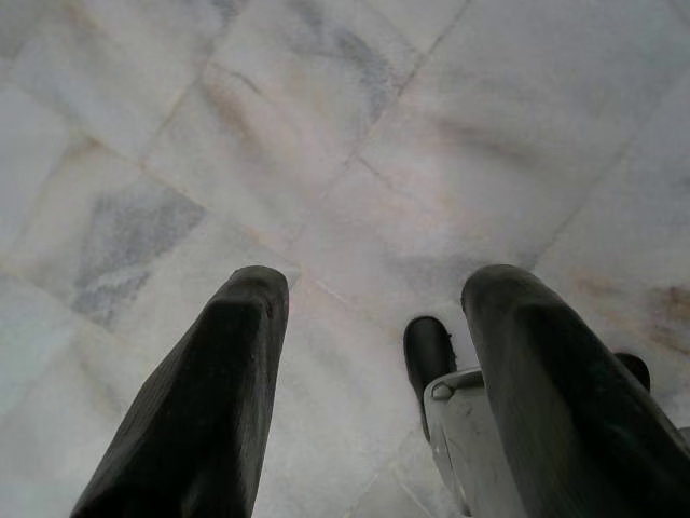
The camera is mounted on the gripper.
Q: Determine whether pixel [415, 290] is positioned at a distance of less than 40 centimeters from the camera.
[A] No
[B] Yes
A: [A]
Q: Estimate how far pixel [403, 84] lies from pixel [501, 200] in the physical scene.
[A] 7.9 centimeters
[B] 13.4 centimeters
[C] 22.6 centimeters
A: [C]
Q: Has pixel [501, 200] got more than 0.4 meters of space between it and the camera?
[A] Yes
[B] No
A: [A]
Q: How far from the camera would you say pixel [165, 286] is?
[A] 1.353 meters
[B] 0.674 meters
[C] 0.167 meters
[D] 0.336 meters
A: [B]
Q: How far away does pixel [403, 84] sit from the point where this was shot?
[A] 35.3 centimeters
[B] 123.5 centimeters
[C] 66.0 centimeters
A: [C]
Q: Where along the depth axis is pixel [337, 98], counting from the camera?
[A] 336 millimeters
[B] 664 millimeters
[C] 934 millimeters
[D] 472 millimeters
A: [B]
